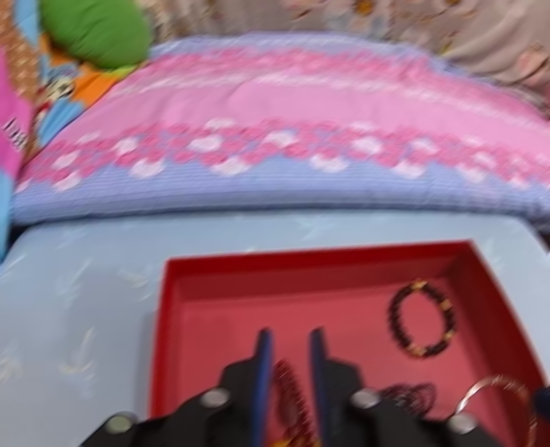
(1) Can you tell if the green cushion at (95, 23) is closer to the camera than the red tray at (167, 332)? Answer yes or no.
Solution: No.
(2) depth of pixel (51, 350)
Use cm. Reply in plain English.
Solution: That's 19.5 centimeters.
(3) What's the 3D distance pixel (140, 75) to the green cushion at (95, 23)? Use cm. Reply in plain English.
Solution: Around 17.9 centimeters.
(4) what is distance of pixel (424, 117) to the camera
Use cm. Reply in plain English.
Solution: Close to 47.3 centimeters.
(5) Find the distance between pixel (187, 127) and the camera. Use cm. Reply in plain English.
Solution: Depth: 39.3 centimeters.
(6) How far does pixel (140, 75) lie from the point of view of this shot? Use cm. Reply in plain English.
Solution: It's about 60.2 centimeters away.
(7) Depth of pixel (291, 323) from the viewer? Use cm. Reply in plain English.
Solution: 22.2 centimeters.
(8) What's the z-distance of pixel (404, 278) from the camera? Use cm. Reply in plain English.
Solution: Estimated at 24.3 centimeters.
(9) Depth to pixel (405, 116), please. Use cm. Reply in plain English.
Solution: 46.2 centimeters, roughly.
